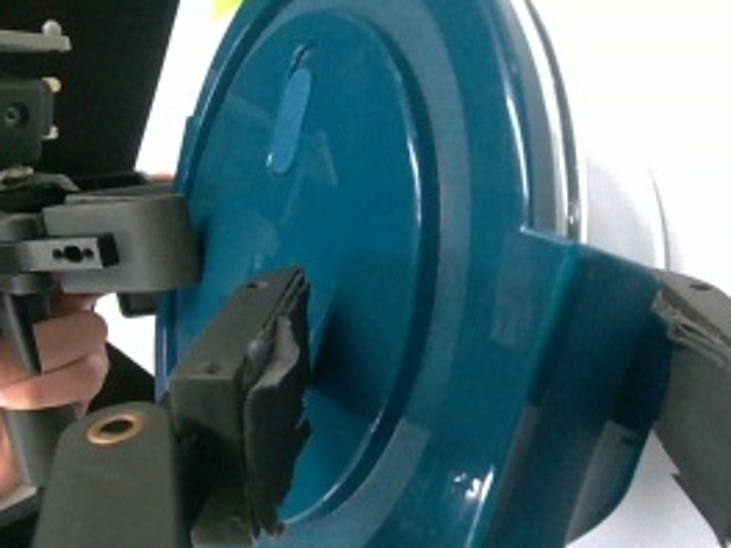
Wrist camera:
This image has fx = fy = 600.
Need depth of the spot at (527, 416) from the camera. 0.067 m
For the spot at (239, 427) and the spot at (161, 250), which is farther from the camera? The spot at (161, 250)
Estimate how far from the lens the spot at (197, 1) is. 0.477 m
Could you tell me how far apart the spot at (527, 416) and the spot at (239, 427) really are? 0.032 m
